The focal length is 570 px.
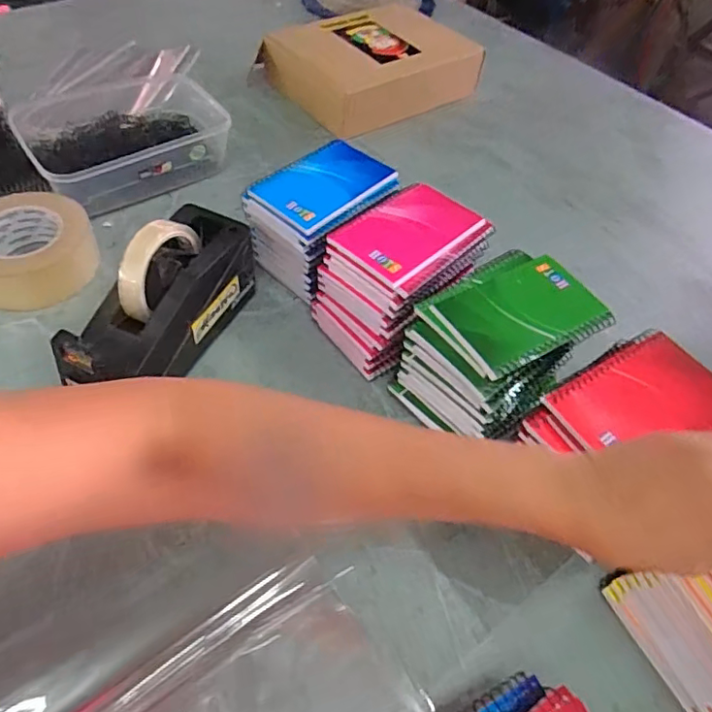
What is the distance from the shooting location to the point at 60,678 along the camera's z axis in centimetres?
38.8

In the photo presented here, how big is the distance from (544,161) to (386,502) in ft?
2.176

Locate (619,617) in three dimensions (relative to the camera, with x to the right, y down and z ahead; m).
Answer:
(0.189, 0.188, 0.433)

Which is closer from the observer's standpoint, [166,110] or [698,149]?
[166,110]

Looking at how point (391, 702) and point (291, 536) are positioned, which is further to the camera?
point (291, 536)

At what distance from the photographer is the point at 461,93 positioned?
0.882 meters

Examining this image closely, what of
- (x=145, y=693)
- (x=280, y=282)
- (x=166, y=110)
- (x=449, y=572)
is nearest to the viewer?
(x=145, y=693)

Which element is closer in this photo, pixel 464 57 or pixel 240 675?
pixel 240 675

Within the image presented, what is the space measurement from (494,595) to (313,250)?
324 millimetres

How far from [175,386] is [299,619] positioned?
0.727 ft

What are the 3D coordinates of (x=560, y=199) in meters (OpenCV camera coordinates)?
(0.268, -0.207, 0.750)

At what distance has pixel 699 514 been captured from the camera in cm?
26.5

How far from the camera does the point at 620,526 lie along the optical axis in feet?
0.906

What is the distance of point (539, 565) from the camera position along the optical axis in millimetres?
462

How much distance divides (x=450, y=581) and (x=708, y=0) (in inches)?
77.48

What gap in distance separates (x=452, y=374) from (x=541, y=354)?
0.073 meters

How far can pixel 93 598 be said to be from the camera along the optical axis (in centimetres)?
41.9

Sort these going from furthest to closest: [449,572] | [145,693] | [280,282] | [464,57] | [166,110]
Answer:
[464,57] > [166,110] > [280,282] > [449,572] > [145,693]

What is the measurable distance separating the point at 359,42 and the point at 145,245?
0.576 meters

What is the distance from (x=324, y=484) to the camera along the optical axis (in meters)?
0.291

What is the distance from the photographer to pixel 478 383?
17.56 inches

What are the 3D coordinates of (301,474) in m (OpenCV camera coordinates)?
(-0.028, 0.059, 0.289)

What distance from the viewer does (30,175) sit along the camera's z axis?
700mm
